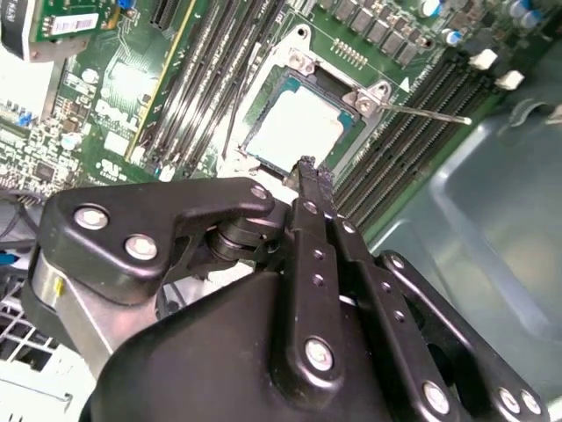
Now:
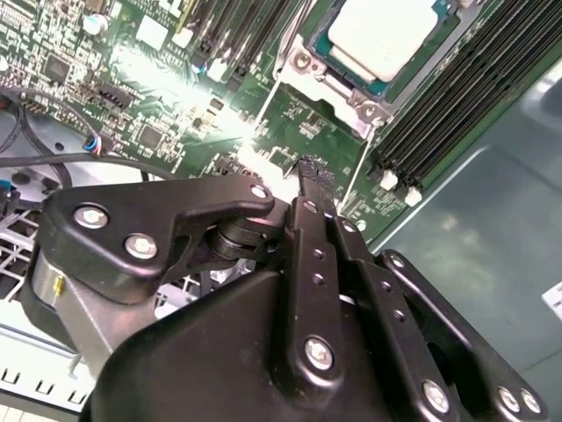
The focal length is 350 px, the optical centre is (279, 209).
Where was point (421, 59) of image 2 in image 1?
[339, 152]
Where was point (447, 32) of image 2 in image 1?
[356, 132]
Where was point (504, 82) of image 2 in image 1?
[412, 168]
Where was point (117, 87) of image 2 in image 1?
[92, 183]
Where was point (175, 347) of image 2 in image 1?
on the gripper
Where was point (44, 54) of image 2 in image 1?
[34, 161]
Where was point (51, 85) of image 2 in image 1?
[41, 183]
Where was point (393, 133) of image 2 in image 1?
hidden
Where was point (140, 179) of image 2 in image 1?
hidden
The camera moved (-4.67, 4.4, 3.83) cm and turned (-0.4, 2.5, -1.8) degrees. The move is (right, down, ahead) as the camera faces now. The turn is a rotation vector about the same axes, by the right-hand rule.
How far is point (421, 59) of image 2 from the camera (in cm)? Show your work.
Same point in image 1: (339, 152)
Lens distortion: small
Without the rotation = (339, 152) rotated by (0.4, -2.5, 1.8) degrees = (325, 152)
Disparity in x = 325 - 421 = -96 px
Pixels from centre = 325 - 279 = 46 px
Depth = (focal length * move right - pixels from centre * move ahead) / disparity = (350 * (-4.67) - 46 * 3.83) / (-96) = (-1634.5 - 176.18) / (-96) = -1810.68 / (-96) = 18.9 cm
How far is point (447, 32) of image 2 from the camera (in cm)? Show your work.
Same point in image 1: (356, 132)
Lens distortion: small
Without the rotation = (356, 132) rotated by (0.4, -2.5, 1.8) degrees = (343, 132)
Disparity in x = 343 - 447 = -104 px
Pixels from centre = 343 - 279 = 64 px
Depth = (focal length * move right - pixels from centre * move ahead) / disparity = (350 * (-4.67) - 64 * 3.83) / (-104) = (-1634.5 - 245.12) / (-104) = -1879.62 / (-104) = 18.1 cm
